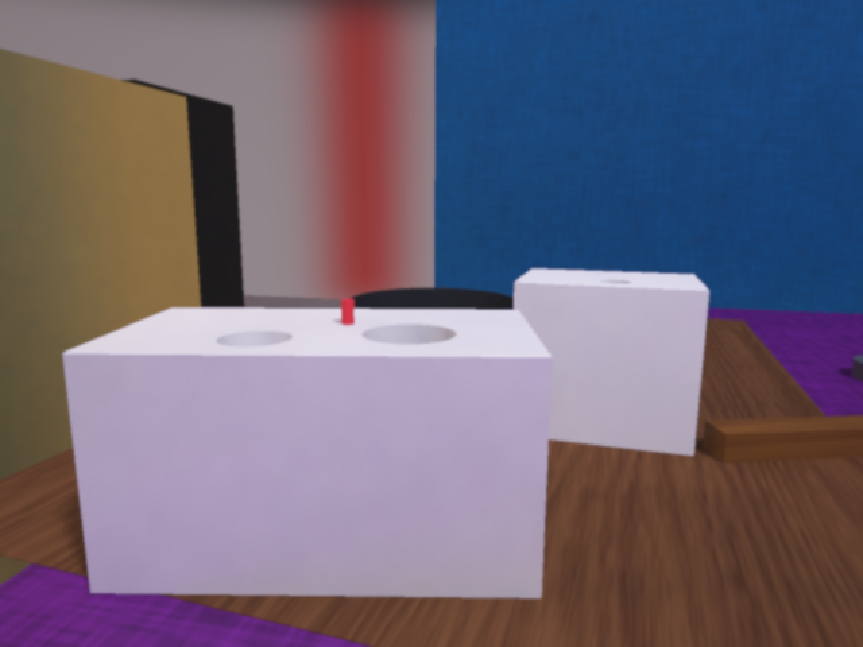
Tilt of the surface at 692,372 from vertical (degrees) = 0
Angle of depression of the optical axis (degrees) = 11
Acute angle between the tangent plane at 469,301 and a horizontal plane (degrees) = 90
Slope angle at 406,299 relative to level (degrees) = 90
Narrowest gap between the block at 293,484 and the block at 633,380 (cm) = 6
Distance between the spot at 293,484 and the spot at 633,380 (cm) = 18
